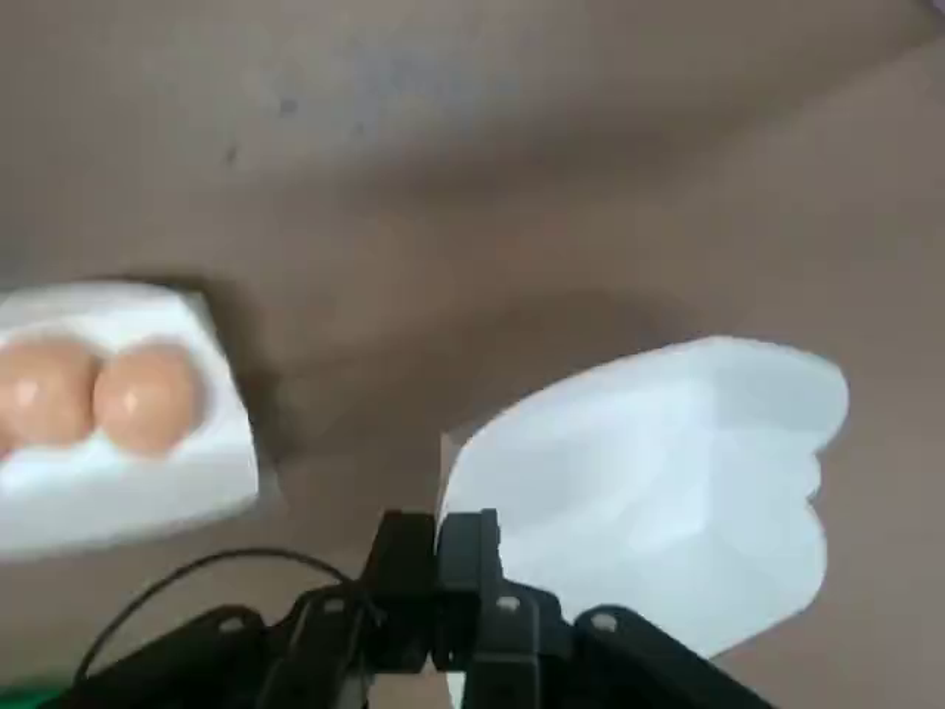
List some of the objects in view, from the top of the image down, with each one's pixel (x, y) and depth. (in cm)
brown egg: [46, 383], 26.0 cm
brown egg: [148, 398], 26.9 cm
brown egg: [8, 446], 27.8 cm
white paper tray: [90, 494], 29.5 cm

